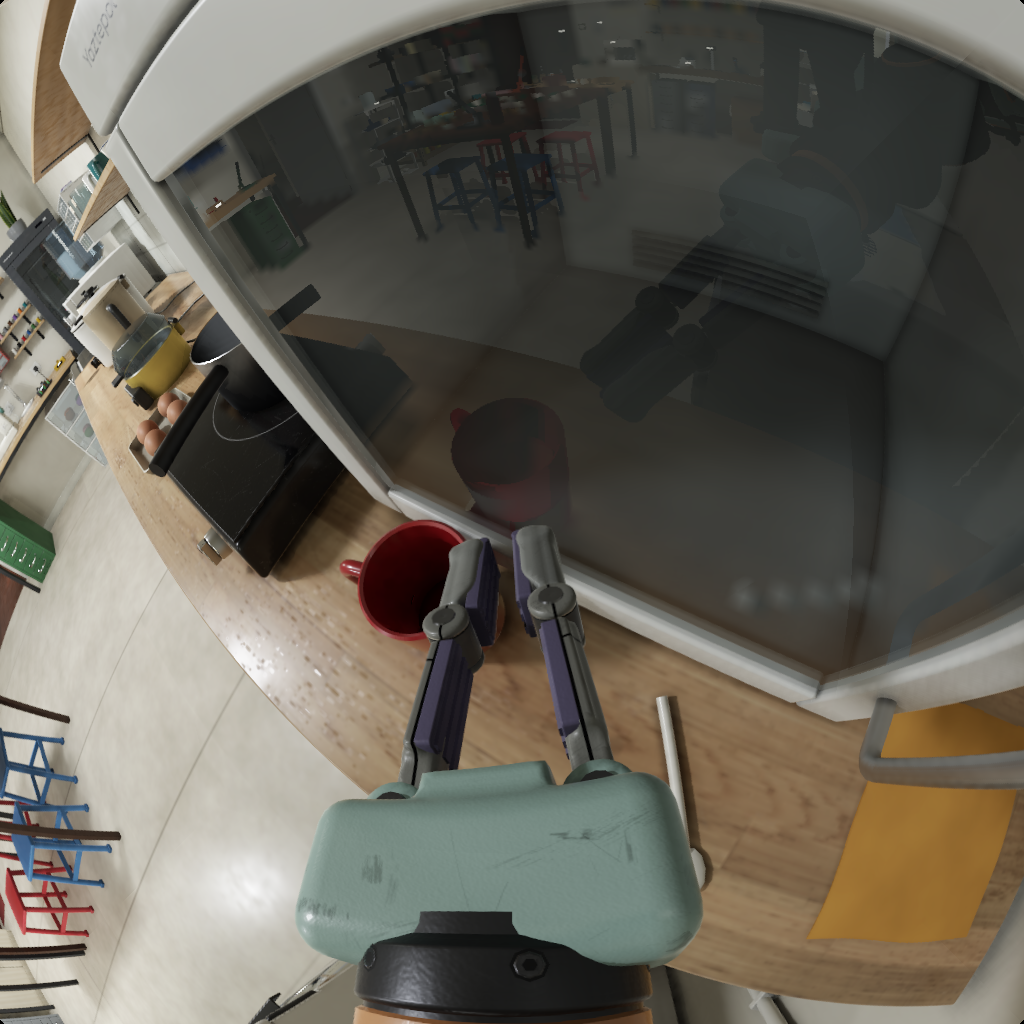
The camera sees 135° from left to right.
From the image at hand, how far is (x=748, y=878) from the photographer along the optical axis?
0.618ft

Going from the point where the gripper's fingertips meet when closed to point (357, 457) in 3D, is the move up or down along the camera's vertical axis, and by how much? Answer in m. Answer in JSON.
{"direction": "up", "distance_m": 0.059}

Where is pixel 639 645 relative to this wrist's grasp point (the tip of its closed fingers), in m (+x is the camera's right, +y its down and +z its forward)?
(0.092, 0.074, 0.160)

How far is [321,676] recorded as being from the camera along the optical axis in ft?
1.06

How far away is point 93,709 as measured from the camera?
1.31 metres

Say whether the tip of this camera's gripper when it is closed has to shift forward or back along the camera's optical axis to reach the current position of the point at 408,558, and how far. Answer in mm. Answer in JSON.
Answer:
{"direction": "forward", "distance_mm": 163}

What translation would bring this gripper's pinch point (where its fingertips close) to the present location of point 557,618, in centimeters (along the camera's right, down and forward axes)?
(1.2, 0.4, -3.2)

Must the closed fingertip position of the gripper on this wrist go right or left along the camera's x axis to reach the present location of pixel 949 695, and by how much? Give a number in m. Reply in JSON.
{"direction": "right", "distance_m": 0.187}

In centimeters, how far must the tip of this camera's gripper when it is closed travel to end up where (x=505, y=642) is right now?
19.6

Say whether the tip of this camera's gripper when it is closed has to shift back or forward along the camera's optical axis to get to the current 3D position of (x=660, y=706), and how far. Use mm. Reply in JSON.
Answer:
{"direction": "forward", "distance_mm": 130}

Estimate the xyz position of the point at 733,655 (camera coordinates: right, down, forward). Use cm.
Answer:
(13.0, 8.4, 22.3)

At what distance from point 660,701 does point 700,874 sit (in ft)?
0.43

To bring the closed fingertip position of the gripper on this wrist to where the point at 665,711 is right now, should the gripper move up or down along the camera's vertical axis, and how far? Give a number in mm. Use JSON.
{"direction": "down", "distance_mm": 112}

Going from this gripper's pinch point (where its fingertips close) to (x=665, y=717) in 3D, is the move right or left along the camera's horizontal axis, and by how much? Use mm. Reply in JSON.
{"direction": "right", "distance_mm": 103}

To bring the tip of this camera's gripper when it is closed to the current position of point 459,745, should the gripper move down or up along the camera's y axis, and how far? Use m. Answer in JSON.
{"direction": "down", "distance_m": 0.029}

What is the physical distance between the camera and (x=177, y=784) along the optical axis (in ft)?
3.57

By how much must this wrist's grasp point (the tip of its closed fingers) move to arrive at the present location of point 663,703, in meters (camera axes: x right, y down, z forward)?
(0.103, 0.107, 0.130)

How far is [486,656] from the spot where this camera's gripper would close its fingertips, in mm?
199
